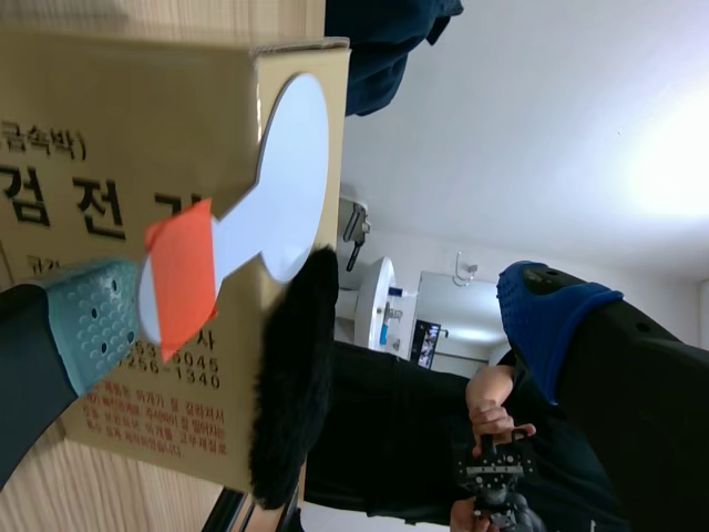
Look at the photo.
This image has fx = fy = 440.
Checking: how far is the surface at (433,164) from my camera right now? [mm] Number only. 1844
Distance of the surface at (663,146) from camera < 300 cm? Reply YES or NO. YES
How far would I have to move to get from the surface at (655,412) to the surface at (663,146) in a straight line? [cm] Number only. 166.9
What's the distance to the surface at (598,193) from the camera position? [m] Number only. 1.724
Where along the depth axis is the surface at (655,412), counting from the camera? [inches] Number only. 2.7
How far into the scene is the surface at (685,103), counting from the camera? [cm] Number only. 121.0
